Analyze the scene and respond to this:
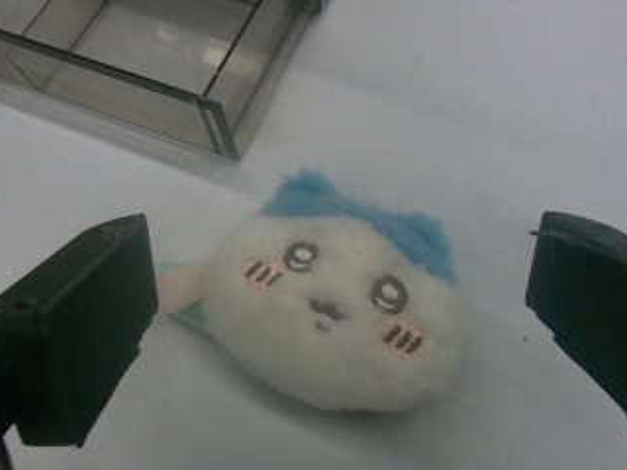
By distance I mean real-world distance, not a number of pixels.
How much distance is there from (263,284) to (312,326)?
0.014 metres

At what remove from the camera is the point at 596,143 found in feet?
0.476

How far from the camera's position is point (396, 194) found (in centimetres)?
13.7

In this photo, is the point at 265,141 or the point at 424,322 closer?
the point at 424,322

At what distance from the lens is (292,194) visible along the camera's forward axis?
10.9 centimetres

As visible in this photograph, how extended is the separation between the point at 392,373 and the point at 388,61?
117 mm

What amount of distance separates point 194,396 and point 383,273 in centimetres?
6.3

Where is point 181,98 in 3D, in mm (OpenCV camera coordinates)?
(-36, -37, 114)

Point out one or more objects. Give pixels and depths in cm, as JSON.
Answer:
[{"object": "small plush toy", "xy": [337, 302], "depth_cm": 8.8}]

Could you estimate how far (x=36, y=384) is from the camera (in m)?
0.060

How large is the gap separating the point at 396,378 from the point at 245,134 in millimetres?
93

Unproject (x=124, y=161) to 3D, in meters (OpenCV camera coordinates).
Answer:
(-0.063, -0.025, 0.141)

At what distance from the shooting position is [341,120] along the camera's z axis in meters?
0.147

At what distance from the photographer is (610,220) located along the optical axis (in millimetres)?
134

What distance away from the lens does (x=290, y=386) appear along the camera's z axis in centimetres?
9.2

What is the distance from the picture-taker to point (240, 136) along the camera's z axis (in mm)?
142

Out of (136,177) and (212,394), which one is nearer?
(212,394)

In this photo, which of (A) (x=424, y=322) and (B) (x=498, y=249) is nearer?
(A) (x=424, y=322)
